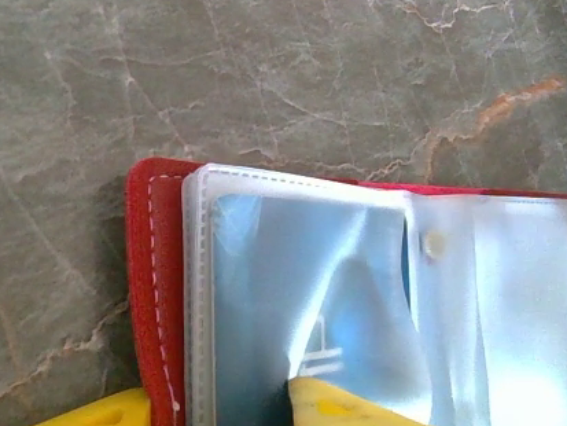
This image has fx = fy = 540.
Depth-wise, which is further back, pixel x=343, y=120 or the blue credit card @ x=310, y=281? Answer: pixel x=343, y=120
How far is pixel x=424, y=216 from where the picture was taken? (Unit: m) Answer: 0.129m
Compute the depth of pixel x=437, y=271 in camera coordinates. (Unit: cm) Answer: 12.9cm
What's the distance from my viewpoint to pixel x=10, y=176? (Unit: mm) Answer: 83mm
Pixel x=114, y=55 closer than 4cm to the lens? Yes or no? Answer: no
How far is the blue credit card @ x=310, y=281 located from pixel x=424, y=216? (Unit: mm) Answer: 42mm
